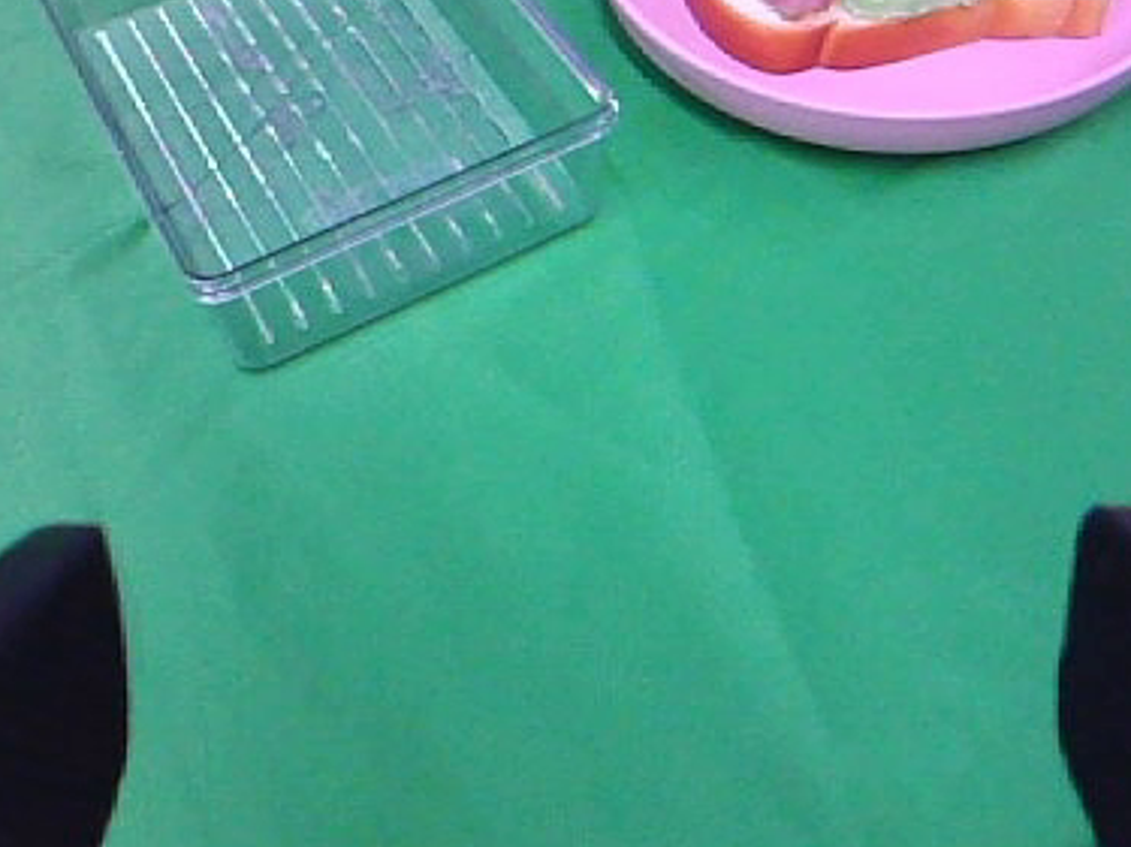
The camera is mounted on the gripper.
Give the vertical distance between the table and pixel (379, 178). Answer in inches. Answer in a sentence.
Measured up from the table, pixel (379, 178) is at 0.0in.

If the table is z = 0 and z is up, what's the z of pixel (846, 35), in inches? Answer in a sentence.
Measured up from the table, pixel (846, 35) is at 0.7in.

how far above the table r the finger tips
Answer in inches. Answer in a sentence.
The fingertips are 9.6in off the table.

